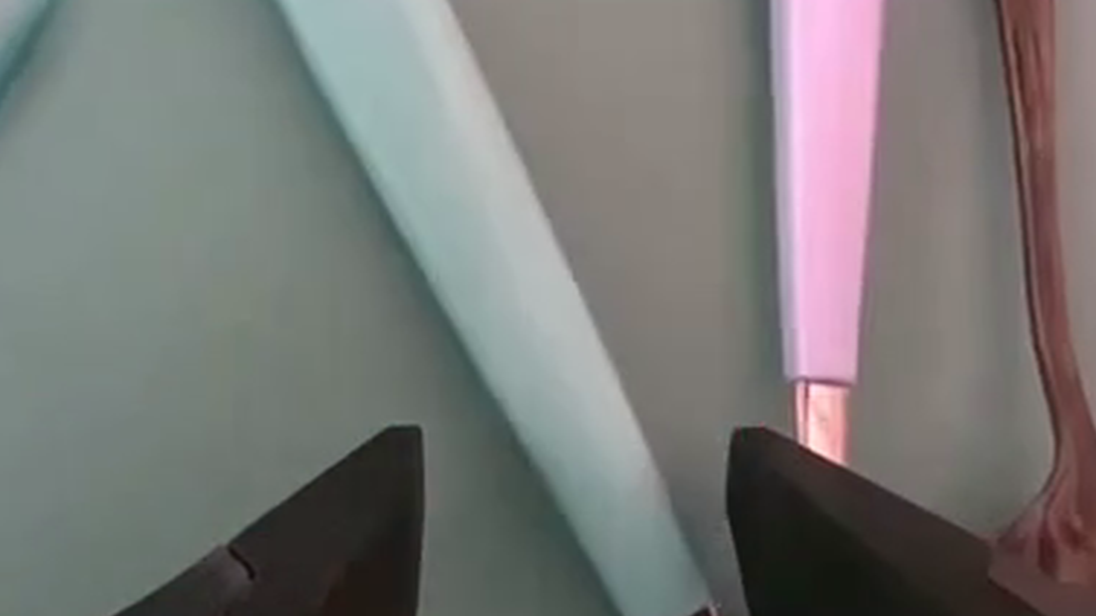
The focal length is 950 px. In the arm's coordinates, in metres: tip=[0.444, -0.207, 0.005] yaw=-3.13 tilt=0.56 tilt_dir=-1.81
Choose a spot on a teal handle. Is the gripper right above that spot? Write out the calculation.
Teal handle: pixel (617, 509)
Spot straight below the gripper: (581, 466)
Gap right in the image ≈ 0.003 m
Gap up in the image ≈ -0.004 m
Image right, in the arm's axes = (cos(yaw), sin(yaw)) = (cos(-3.13), sin(-3.13)) = (-1.000, -0.012)
Image up, in the arm's axes = (-sin(yaw), cos(yaw)) = (0.012, -1.000)
Move = gap right · image right + gap up · image up = 0.003 · (-1.000, -0.012) + (-0.004) · (0.012, -1.000) = (-0.003, 0.004) m
Goal = tip + move = (0.444, -0.207) + (-0.003, 0.004) = (0.441, -0.203) m
Length of the move = √((-0.003)² + 0.004²) = 0.005 m
Lined up (within 0.02 m)? 0.005 < 0.02, so yes
